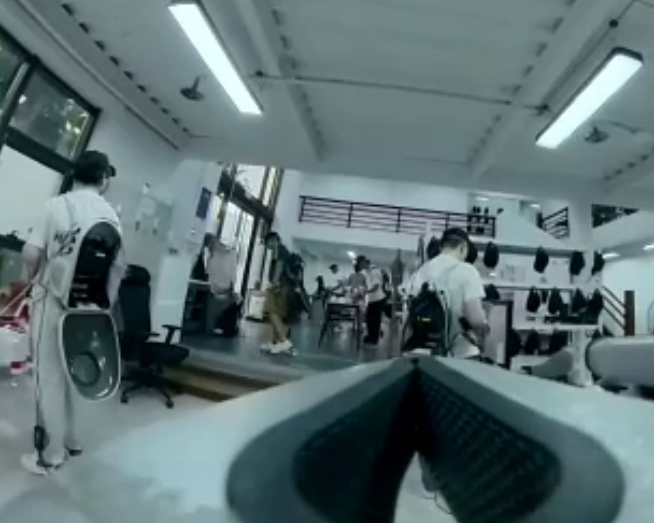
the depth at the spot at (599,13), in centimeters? 94.5 cm
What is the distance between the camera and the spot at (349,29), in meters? 1.762 m
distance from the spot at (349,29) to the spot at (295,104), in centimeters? 93.7 cm
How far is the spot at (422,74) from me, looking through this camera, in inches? 81.1 in
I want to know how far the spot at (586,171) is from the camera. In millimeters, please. 2961 mm
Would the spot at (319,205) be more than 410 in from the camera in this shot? no
